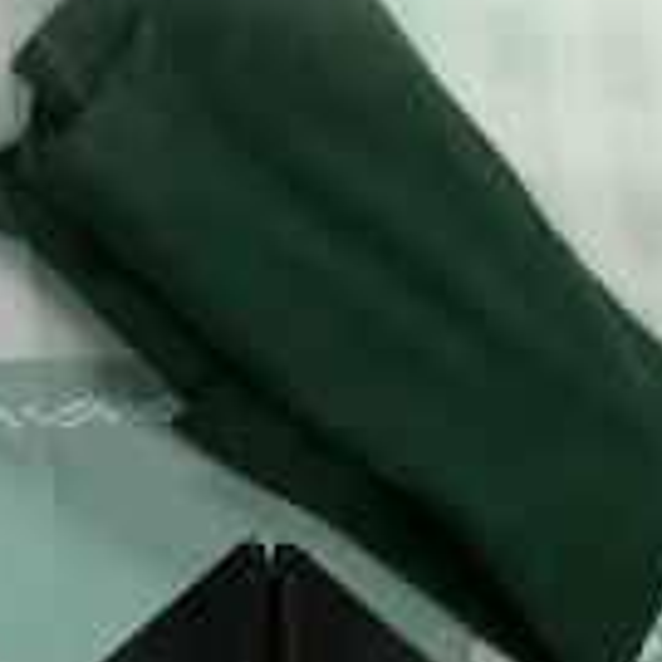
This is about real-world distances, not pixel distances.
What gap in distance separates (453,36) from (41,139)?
0.687 feet

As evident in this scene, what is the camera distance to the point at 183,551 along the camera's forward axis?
1.304ft

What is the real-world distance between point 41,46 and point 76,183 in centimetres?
4.8

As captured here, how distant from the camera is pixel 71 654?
1.206 feet

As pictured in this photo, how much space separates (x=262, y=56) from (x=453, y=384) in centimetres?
13.7

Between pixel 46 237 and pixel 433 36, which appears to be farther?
pixel 433 36

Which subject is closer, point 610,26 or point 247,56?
point 247,56

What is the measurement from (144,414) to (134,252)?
0.056m

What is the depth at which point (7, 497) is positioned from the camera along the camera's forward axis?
36.3 centimetres

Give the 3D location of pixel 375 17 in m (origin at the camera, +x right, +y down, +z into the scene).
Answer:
(0.017, -0.119, 0.456)

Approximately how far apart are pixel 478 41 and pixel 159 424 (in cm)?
23.4

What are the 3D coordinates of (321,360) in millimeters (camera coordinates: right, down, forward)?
(-3, 10, 408)

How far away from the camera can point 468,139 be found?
0.474 meters

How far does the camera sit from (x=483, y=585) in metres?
0.459

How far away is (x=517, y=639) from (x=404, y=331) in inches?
5.42

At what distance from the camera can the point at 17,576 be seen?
0.361m

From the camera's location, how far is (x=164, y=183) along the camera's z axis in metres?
0.380

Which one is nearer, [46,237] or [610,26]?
[46,237]

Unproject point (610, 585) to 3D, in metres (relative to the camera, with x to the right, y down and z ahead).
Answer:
(0.112, 0.103, 0.472)

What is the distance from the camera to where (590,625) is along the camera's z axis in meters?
0.464

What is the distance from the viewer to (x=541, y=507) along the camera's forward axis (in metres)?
0.455
